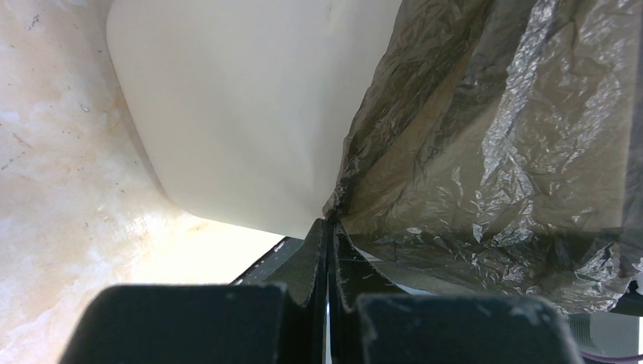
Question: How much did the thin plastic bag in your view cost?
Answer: I can't tell what the bag cost from this photo.

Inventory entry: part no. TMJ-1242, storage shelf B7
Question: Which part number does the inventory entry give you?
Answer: TMJ-1242

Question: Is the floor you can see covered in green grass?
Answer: No, the floor is a hard, light beige surface.

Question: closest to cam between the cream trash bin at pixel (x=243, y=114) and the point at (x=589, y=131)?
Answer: The point at (x=589, y=131).

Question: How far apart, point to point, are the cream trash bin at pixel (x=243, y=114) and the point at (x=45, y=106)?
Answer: 0.133 metres.

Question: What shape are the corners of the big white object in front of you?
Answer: Rounded

